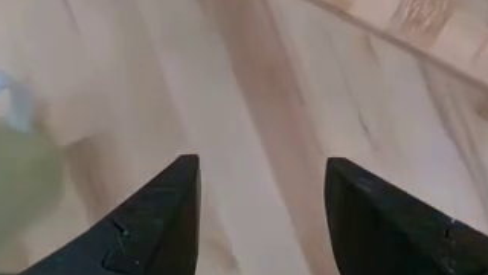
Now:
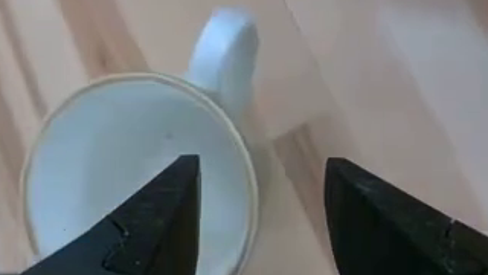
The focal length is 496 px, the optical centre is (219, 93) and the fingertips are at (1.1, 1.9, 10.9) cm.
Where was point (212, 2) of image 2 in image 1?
[17, 21]
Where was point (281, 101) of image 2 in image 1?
[71, 116]
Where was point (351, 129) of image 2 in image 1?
[126, 146]
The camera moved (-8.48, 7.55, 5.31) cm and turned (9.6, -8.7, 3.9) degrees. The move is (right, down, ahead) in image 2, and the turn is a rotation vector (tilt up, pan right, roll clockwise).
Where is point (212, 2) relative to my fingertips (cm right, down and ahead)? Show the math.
Match in image 1: (17, 21)
Lens distortion: small
Without the rotation = (17, 21) rotated by (-9.6, 8.7, -3.9) degrees = (100, 117)
Parallax in y = 117 - 2 = 115 px
Pixels from centre = 117 - 93 = 24 px
Depth = (focal length · move down - pixels from centre · move ahead) / parallax = (496 · 7.55 - 24 · 5.31) / 115 = (3744.8 - 127.44) / 115 = 3617.36 / 115 = 31.5 cm
Right of the camera = (x - centre x) · depth / focal length = (212 - 219) · 31.5 / 496 = -0.4 cm
Down from the camera = (y - centre y) · depth / focal length = (2 - 93) · 31.5 / 496 = -5.8 cm
From the fingertips = (right, down, depth) - fingertips = (-0.4, -5.8, 31.5) - (1.1, 1.9, 10.9) = (-1.5, -7.7, 20.6) cm
Would closing now pinch that exact spot? no
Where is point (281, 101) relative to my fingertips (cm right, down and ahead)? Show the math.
Match in image 1: (71, 116)
Lens distortion: small
Without the rotation = (71, 116) rotated by (-9.6, 8.7, -3.9) degrees = (152, 206)
Parallax in x = 152 - 281 = -129 px
Pixels from centre = 152 - 219 = -67 px
Depth = (focal length · move right - pixels from centre · move ahead) / parallax = (496 · (-8.48) - (-67) · 5.31) / (-129) = (-4206.08 - (-355.77)) / (-129) = -3850.31 / (-129) = 29.8 cm
Right of the camera = (x - centre x) · depth / focal length = (281 - 219) · 29.8 / 496 = 3.7 cm
Down from the camera = (y - centre y) · depth / focal length = (101 - 93) · 29.8 / 496 = 0.5 cm
From the fingertips = (right, down, depth) - fingertips = (3.7, 0.5, 29.8) - (1.1, 1.9, 10.9) = (2.6, -1.4, 18.9) cm
Would closing now pinch that exact spot? no
